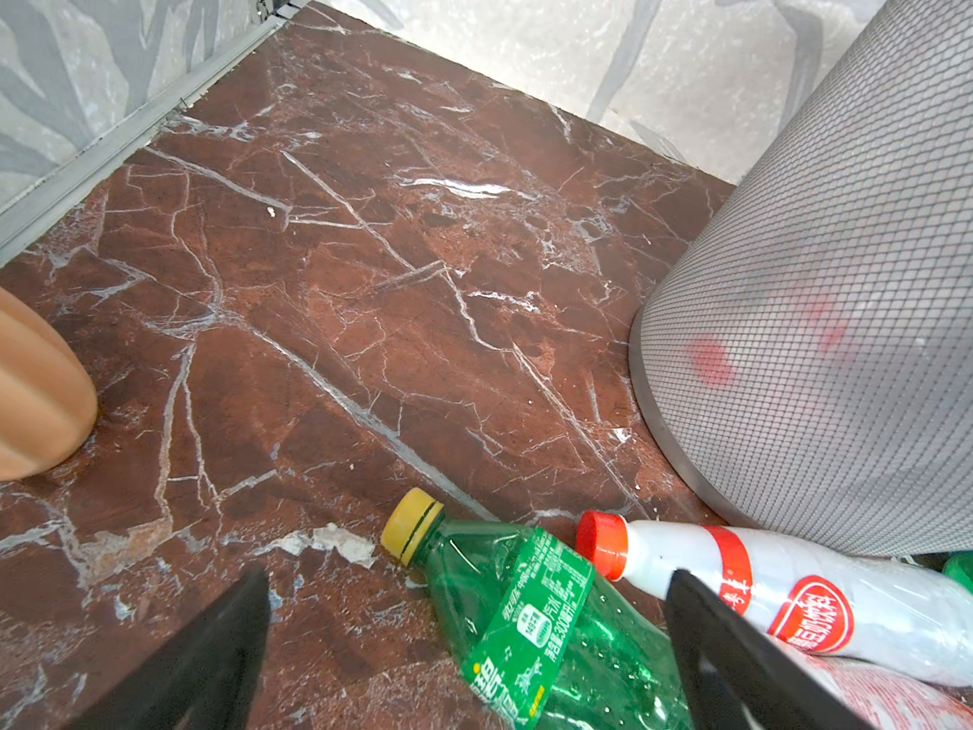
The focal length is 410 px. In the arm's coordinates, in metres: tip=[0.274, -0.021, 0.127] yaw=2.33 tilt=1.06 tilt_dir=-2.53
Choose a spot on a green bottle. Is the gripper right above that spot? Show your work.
Green bottle: pixel (529, 625)
Where the gripper would land: (393, 624)
Error right in the picture ≈ 0.052 m
Error up in the picture ≈ -0.001 m
Picture right, in the arm's axes = (cos(yaw), sin(yaw)) = (cos(2.33), sin(2.33)) = (-0.688, 0.725)
Picture up, in the arm's axes = (-sin(yaw), cos(yaw)) = (-0.725, -0.688)
Move = error right * picture right + error up * picture up = 0.052 * (-0.688, 0.725) + (-0.001) * (-0.725, -0.688) = (-0.035, 0.038) m
New position = tip + move = (0.274, -0.021) + (-0.035, 0.038) = (0.239, 0.017) m
Distance to move = sqrt((-0.035)^2 + 0.038^2) = 0.052 m
Lined up (within 0.02 m)? 0.052 >= 0.02, so no
